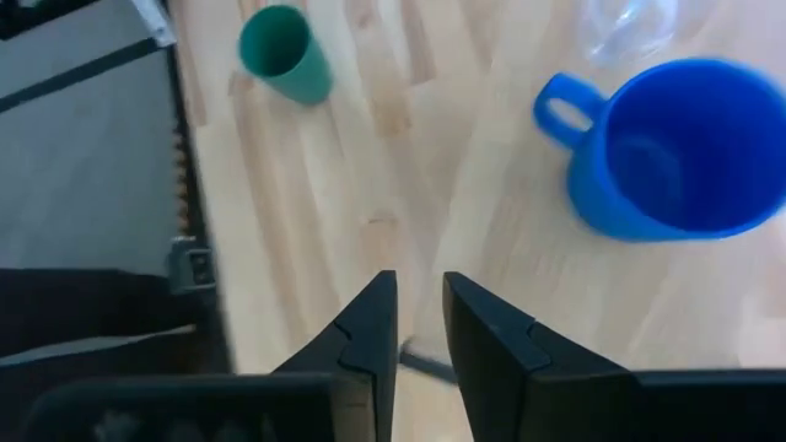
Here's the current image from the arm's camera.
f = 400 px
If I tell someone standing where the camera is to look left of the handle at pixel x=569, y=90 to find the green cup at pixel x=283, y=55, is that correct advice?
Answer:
yes
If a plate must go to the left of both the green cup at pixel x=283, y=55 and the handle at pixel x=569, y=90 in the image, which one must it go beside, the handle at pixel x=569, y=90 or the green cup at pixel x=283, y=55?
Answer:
the green cup
